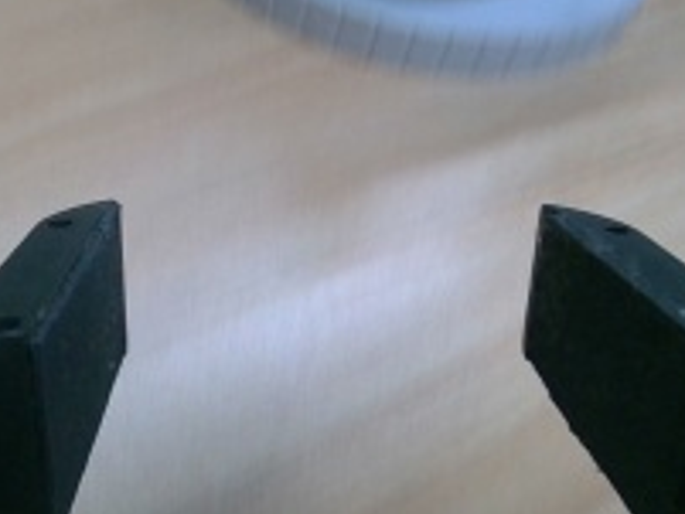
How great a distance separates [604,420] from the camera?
88mm

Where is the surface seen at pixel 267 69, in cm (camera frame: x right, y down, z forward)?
(-2.1, -5.2, 20.3)

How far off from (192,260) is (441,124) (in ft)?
0.27

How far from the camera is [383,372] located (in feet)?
0.52

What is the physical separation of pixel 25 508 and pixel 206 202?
0.11 metres

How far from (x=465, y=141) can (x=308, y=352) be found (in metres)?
0.08

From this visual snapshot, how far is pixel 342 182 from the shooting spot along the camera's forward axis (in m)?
0.18

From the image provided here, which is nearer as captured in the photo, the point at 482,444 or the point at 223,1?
the point at 482,444

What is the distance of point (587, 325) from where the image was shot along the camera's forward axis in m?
0.09

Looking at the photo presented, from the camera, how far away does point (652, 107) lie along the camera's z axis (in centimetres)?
23.0

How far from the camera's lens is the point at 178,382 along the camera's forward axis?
145 mm

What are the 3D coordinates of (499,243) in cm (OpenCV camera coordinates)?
(3.7, -0.4, 18.6)

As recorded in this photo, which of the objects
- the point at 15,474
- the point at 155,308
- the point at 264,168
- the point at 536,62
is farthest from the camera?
the point at 536,62

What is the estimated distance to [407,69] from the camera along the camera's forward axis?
0.704ft

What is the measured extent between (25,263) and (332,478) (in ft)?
0.27

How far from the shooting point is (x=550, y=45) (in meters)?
0.22

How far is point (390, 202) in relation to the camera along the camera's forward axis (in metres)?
0.18

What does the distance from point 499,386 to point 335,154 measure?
2.74 inches

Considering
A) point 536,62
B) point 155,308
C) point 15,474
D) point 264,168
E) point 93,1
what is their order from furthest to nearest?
point 536,62 → point 93,1 → point 264,168 → point 155,308 → point 15,474

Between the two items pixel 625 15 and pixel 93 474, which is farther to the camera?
pixel 625 15

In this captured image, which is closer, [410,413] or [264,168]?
[410,413]

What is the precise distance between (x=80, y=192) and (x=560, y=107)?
138mm

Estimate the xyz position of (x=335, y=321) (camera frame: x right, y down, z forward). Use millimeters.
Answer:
(-2, 14, 162)
